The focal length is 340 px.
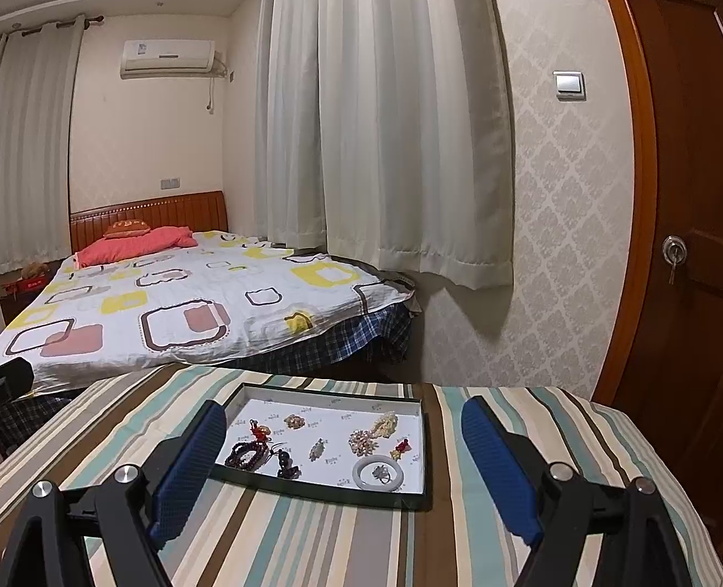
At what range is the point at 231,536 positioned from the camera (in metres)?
0.298

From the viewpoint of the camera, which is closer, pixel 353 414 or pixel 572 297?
pixel 353 414

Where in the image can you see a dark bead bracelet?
(244, 455)

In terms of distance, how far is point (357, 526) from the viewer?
0.334m

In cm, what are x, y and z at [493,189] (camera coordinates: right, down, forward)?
(36.7, -29.1, 85.1)

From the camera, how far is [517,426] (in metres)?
0.498

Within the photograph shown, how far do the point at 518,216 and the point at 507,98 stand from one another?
0.357 m

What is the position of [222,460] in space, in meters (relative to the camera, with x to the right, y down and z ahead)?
(-0.206, 0.247, 0.424)

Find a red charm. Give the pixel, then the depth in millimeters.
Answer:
(259,432), 491 millimeters

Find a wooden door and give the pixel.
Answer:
[719,269]

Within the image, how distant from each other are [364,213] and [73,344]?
104.7cm

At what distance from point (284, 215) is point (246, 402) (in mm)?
1236

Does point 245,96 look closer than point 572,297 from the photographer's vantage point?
No

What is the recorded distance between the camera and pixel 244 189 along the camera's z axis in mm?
2435

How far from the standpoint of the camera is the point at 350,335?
108.6 centimetres

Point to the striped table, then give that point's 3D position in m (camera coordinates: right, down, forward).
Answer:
(330,570), at (-0.028, 0.299, 0.270)

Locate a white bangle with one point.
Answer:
(380,473)

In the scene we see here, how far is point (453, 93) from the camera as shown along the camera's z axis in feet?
2.630

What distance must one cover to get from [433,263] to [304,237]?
698 mm

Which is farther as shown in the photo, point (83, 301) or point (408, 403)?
point (83, 301)

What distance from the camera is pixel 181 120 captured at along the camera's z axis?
7.643ft

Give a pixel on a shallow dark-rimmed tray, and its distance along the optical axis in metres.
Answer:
[319, 492], 0.363 metres

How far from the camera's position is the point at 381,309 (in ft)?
3.710
